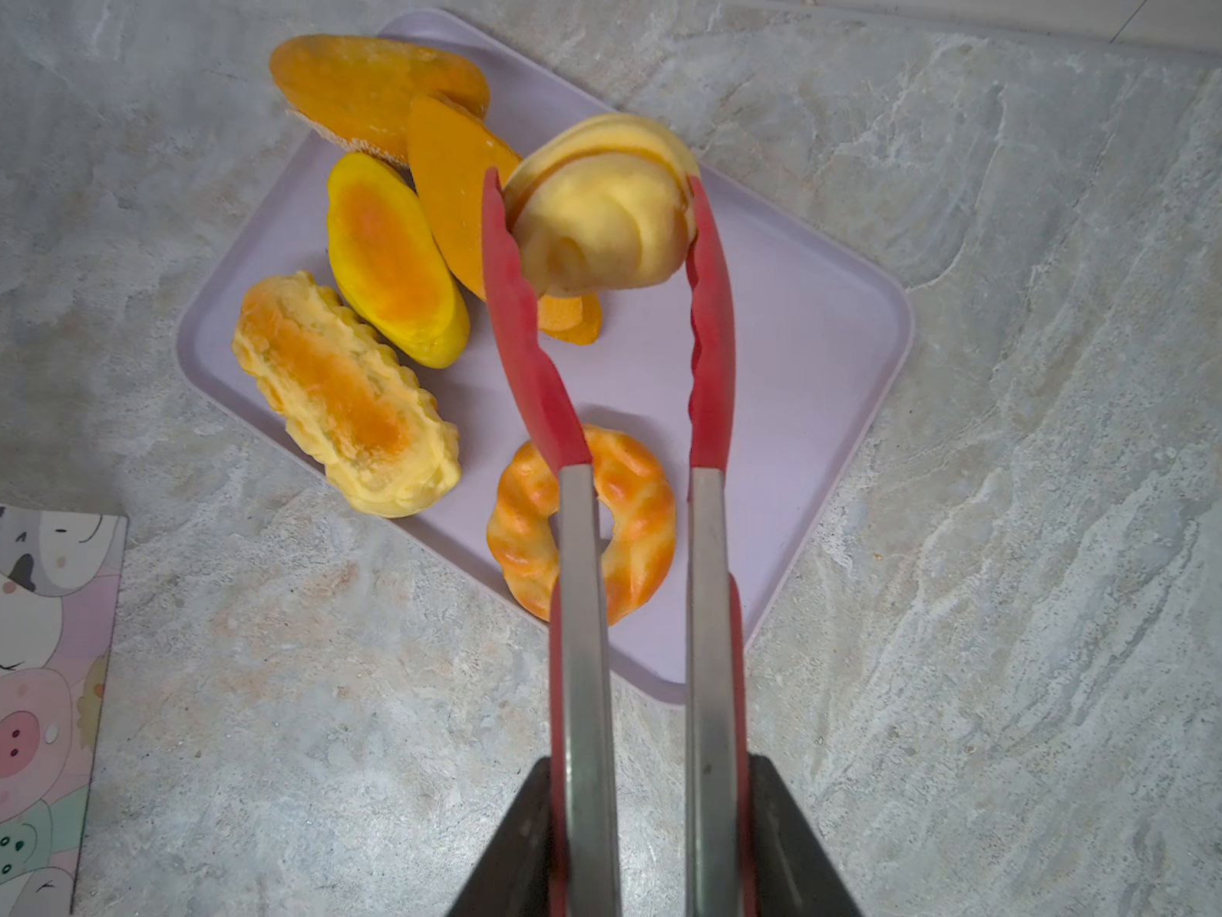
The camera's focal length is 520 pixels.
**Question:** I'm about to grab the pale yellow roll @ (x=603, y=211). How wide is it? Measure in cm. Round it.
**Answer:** 5 centimeters.

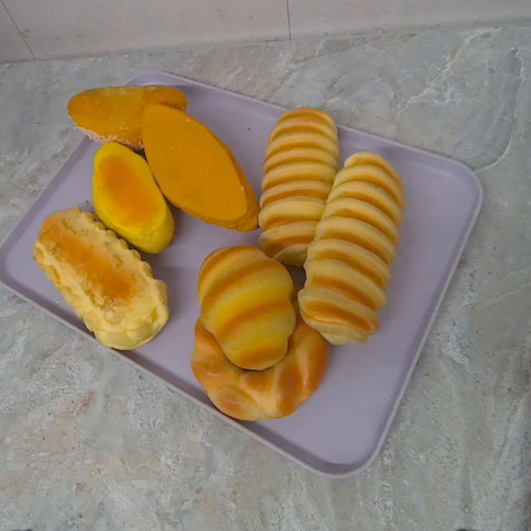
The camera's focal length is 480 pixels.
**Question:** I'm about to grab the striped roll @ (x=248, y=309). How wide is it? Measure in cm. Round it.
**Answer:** 7 centimeters.

